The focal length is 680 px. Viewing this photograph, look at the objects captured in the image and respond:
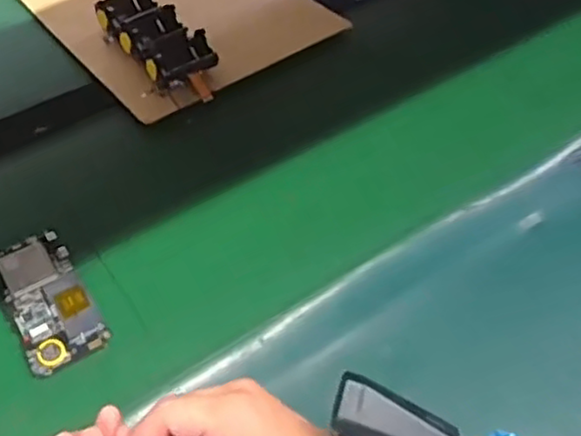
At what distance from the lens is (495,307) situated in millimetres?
636

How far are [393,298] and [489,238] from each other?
0.11 meters

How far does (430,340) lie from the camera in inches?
24.59

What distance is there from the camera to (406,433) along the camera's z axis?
0.43 metres

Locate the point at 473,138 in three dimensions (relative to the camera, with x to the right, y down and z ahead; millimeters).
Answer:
(281, -133, 1165)

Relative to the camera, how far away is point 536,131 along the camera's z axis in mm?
1121

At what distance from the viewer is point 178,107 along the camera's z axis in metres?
0.71

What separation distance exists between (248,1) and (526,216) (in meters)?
0.43

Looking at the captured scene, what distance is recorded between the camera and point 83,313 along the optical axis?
1.784ft

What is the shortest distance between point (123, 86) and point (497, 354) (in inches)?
16.86

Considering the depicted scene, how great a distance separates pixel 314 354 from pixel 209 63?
1.096 ft

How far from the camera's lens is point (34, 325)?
53.3 centimetres

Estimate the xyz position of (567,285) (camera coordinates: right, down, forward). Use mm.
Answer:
(221, 50, 645)

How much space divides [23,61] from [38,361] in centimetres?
51.5

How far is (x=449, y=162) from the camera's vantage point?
3.887 feet

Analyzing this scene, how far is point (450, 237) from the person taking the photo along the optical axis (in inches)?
25.61

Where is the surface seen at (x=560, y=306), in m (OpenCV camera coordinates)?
(0.213, 0.066, 0.638)

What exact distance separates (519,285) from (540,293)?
0.053 feet
